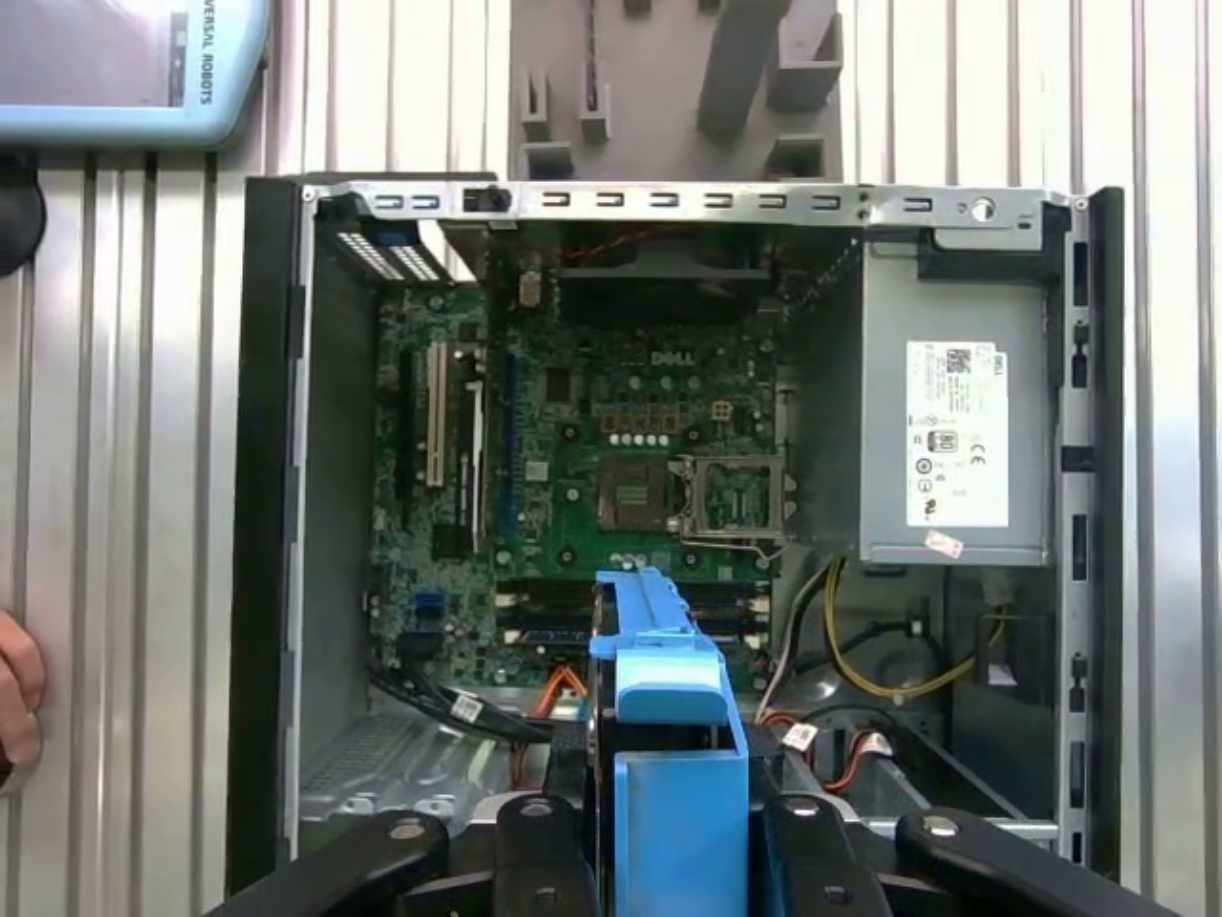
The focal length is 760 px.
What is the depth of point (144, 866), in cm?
47.9
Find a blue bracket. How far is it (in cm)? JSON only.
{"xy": [680, 801], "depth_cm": 11.9}
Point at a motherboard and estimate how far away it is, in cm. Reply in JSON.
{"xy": [554, 453], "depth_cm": 46.1}
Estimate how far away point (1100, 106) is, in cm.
48.2
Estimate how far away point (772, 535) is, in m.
0.438
